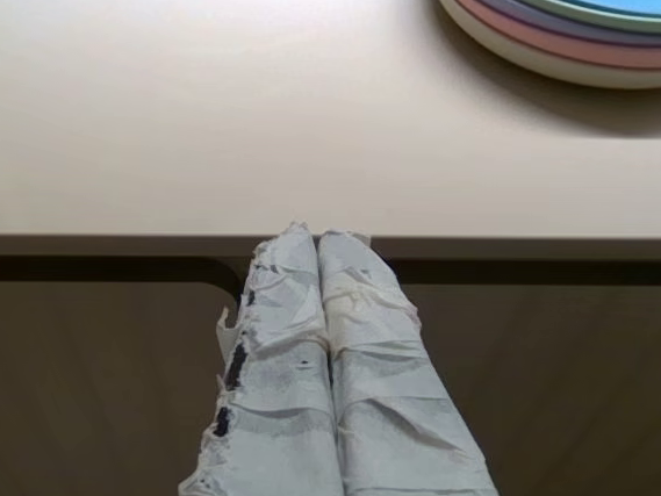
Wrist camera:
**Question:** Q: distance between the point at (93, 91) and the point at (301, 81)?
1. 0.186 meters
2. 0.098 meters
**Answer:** 2

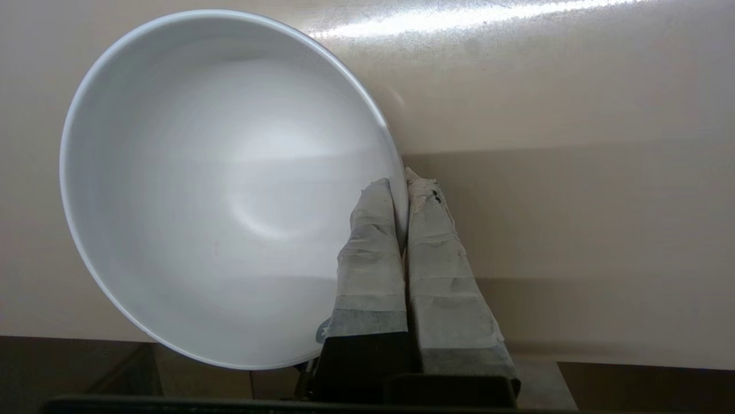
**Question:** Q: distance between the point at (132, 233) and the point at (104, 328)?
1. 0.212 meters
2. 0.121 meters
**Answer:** 2

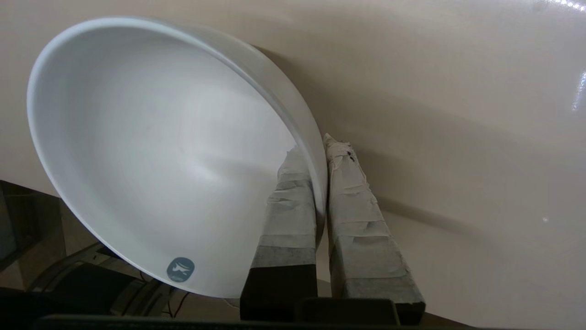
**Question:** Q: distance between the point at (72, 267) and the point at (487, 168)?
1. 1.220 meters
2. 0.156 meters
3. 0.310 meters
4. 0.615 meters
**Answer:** 4

